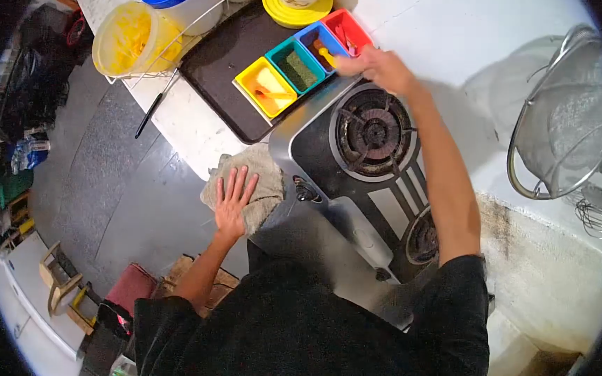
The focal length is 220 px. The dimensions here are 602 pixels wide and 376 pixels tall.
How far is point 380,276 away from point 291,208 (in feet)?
1.252

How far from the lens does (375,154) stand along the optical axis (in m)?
0.466

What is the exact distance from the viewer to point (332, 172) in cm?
46.7

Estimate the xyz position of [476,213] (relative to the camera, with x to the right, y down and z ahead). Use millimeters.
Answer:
(250, 38, 228)

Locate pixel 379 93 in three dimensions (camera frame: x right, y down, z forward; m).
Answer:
(0.172, -0.208, 0.418)

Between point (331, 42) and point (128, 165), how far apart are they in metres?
1.470

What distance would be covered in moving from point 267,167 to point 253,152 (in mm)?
50

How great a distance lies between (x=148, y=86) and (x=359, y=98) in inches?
21.79

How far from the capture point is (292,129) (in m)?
0.466

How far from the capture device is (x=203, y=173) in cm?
53.9

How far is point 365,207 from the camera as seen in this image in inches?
20.07

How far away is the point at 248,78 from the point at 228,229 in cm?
35.8

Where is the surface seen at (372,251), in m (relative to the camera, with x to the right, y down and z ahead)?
(0.201, 0.180, 0.565)

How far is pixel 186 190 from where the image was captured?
123.5cm

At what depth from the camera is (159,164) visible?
115.7cm

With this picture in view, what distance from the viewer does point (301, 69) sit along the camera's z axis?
48.5 centimetres

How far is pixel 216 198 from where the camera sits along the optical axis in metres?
0.498
